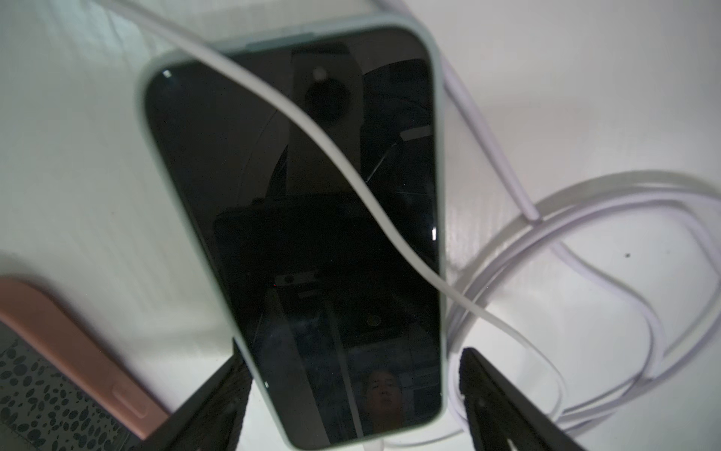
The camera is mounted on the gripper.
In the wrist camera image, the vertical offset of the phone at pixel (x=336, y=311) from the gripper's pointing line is 2.2 cm up.
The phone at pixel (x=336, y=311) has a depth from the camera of 8.8 cm.
